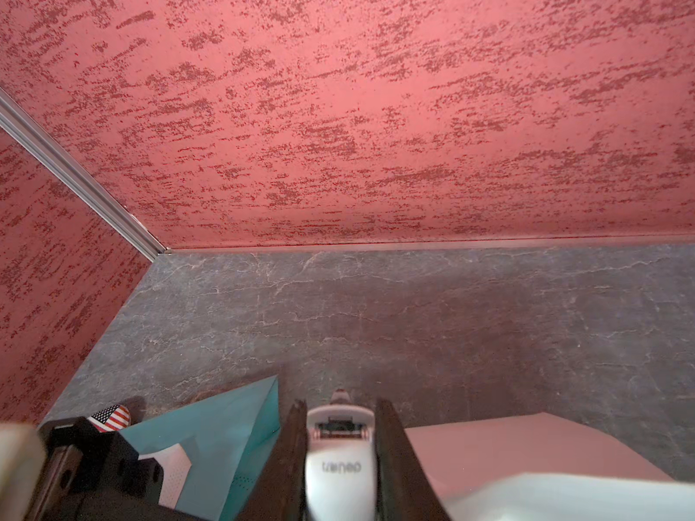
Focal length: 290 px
the spot at pixel <209, 62> or the little white stapler seen at <339, 460> farther away: spot at pixel <209, 62>
the spot at pixel <120, 335> z-depth (centimetres): 57.1
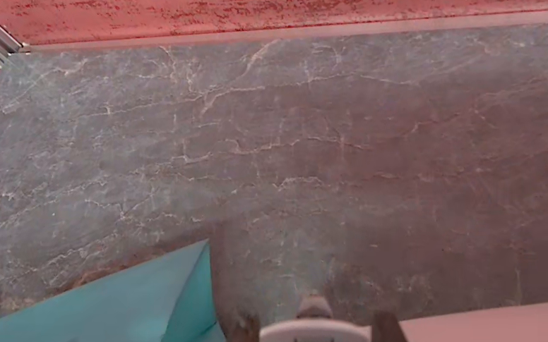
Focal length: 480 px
the spot at pixel <166, 224> z-depth (centimetres): 48.5
